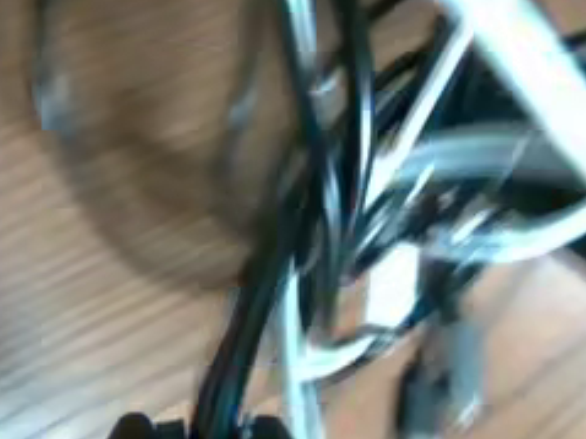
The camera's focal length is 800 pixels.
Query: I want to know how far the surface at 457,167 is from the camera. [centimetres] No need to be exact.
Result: Roughly 17 centimetres from the viewpoint.
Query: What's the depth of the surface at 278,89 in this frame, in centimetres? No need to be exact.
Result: The camera is 23 centimetres from the surface at 278,89.
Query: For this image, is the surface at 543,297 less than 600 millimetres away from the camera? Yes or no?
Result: Yes.
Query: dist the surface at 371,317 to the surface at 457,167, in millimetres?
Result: ~76 millimetres
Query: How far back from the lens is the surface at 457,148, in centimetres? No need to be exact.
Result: The depth is 17 centimetres.
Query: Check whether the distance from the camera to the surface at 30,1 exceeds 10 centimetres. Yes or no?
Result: Yes.
